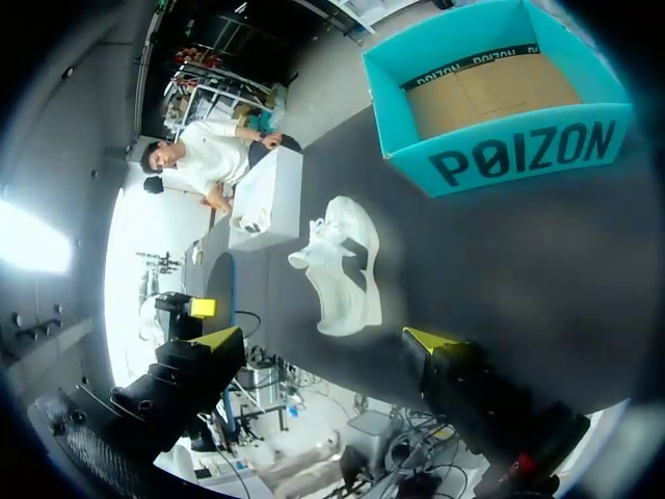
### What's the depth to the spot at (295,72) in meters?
2.751 meters.

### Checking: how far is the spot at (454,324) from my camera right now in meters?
0.299 meters.

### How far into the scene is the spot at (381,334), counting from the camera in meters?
0.403 meters.

